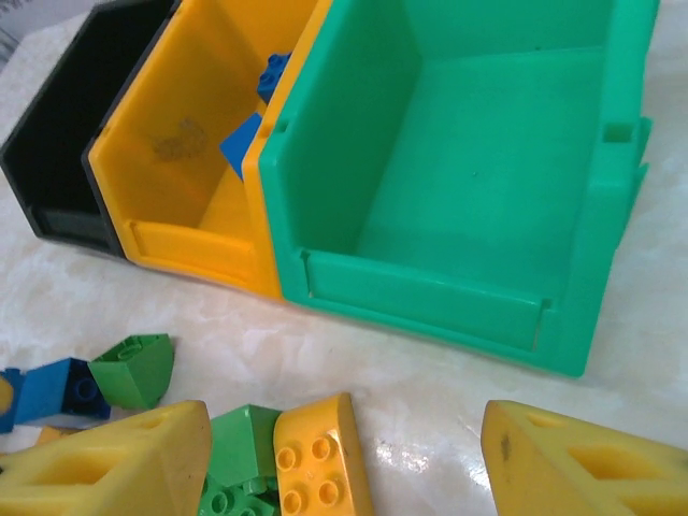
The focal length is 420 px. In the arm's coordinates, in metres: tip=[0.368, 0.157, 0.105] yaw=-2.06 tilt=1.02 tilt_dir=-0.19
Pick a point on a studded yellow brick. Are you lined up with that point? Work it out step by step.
Studded yellow brick: pixel (323, 462)
Going straight down, the gripper lands at: (447, 452)
Gap right in the picture ~ -0.046 m
Gap up in the picture ~ -0.004 m
Picture right, in the arm's axes = (cos(yaw), sin(yaw)) = (cos(-2.06), sin(-2.06)) = (-0.470, -0.883)
Picture up, in the arm's axes = (-sin(yaw), cos(yaw)) = (0.883, -0.470)
Move = gap right * picture right + gap up * picture up = -0.046 * (-0.470, -0.883) + (-0.004) * (0.883, -0.470) = (0.018, 0.042) m
Target = tip + move = (0.368, 0.157) + (0.018, 0.042) = (0.386, 0.199) m
Distance to move = sqrt(0.018**2 + 0.042**2) = 0.046 m
Lined up (within 0.02 m)? 0.046 >= 0.02, so no
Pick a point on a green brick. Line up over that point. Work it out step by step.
Green brick: pixel (241, 446)
Going straight down, the gripper lands at: (447, 452)
Gap right in the picture ~ -0.077 m
Gap up in the picture ~ 0.003 m
Picture right, in the arm's axes = (cos(yaw), sin(yaw)) = (cos(-2.06), sin(-2.06)) = (-0.470, -0.883)
Picture up, in the arm's axes = (-sin(yaw), cos(yaw)) = (0.883, -0.470)
Move = gap right * picture right + gap up * picture up = -0.077 * (-0.470, -0.883) + 0.003 * (0.883, -0.470) = (0.039, 0.067) m
Target = tip + move = (0.368, 0.157) + (0.039, 0.067) = (0.407, 0.224) m
Distance to move = sqrt(0.039**2 + 0.067**2) = 0.078 m
Lined up before moving (within 0.02 m)? 0.078 >= 0.02, so no
